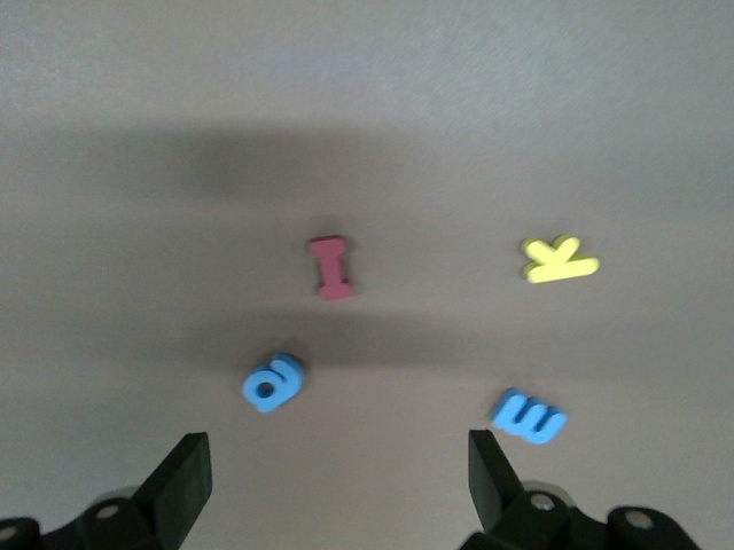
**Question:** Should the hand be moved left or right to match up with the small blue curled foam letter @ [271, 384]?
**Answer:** left

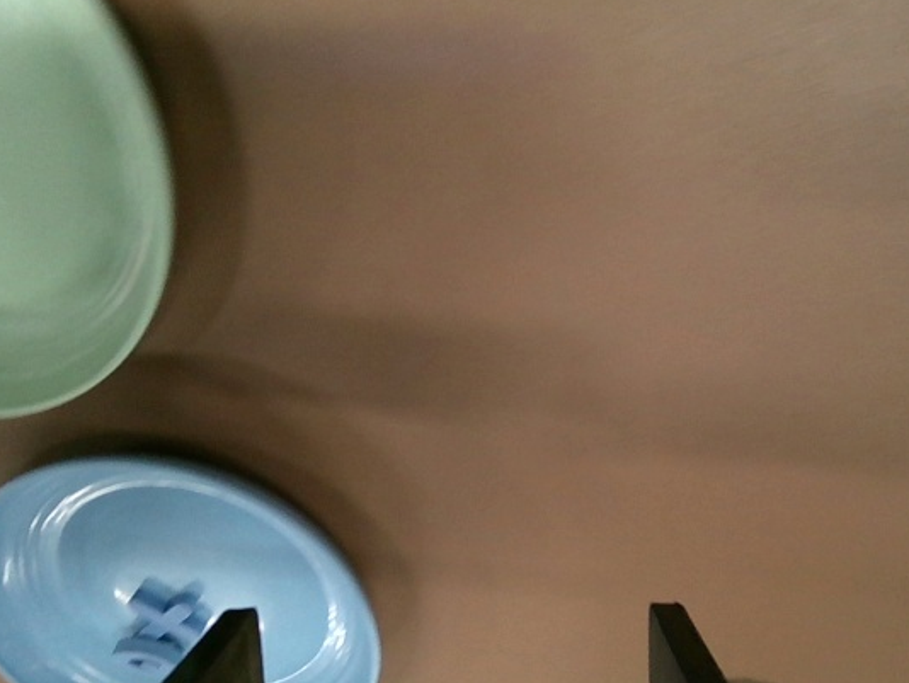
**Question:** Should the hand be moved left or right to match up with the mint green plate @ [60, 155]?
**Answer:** left

